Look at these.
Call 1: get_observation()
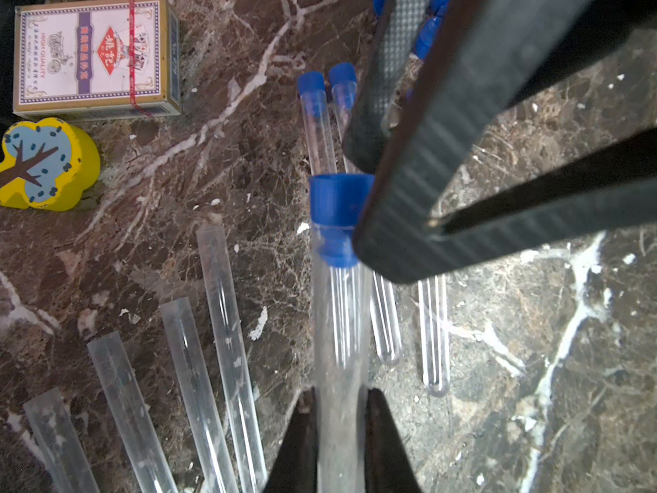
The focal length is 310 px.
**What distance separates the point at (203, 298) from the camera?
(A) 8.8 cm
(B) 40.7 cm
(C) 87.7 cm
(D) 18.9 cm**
(D) 18.9 cm

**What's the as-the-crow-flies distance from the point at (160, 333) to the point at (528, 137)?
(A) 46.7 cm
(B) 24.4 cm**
(B) 24.4 cm

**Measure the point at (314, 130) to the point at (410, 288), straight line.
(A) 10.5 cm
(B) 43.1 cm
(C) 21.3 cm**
(A) 10.5 cm

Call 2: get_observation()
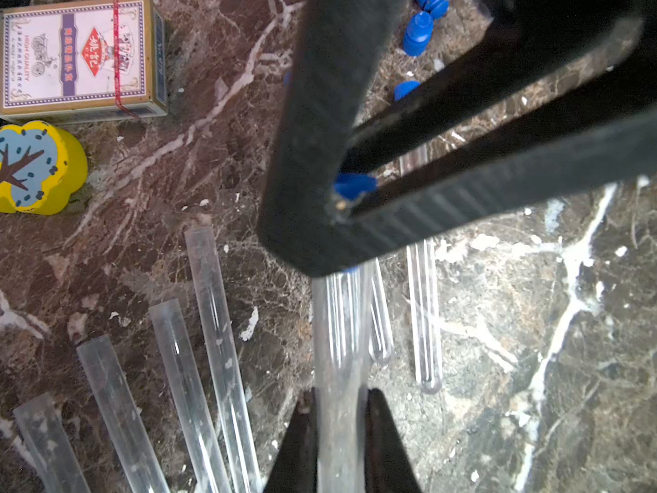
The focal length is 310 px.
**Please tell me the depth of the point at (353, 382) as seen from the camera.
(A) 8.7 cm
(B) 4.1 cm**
(A) 8.7 cm

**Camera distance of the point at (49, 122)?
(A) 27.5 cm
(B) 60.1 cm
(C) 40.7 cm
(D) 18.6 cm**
(D) 18.6 cm

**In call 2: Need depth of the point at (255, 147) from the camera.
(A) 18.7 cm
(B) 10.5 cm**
(A) 18.7 cm

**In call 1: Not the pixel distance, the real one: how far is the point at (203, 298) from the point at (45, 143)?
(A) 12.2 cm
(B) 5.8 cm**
(A) 12.2 cm

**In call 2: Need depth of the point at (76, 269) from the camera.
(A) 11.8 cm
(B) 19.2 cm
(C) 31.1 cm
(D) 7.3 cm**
(B) 19.2 cm

